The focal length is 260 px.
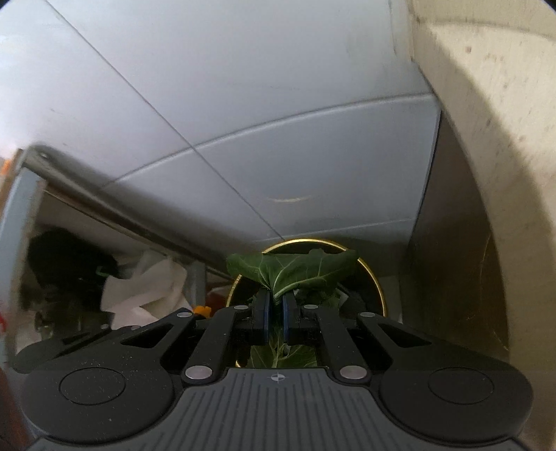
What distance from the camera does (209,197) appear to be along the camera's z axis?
32.0 cm

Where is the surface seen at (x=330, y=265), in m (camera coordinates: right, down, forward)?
(0.030, 0.023, 0.146)

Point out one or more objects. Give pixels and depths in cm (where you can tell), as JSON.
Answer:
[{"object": "bin", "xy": [375, 282]}, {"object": "green leaf", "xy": [296, 271], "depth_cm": 13.8}]

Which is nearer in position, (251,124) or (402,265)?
(251,124)

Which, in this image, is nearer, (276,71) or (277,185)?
(276,71)

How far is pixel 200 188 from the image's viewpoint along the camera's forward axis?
0.300m

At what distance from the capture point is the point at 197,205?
337 millimetres

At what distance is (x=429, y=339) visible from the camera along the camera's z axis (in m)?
0.065

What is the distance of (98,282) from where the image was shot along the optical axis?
17.13 inches

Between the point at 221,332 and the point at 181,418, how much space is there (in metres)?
0.036

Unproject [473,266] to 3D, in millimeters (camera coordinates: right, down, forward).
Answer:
(144, 29, 152)

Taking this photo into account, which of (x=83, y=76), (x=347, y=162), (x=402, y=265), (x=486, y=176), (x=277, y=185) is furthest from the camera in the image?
(x=402, y=265)

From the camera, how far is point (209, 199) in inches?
12.79

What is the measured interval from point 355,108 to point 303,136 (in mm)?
54

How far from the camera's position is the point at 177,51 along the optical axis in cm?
14.0

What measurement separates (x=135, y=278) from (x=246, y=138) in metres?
0.357

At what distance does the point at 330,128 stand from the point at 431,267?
227mm

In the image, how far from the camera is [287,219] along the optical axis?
14.86 inches
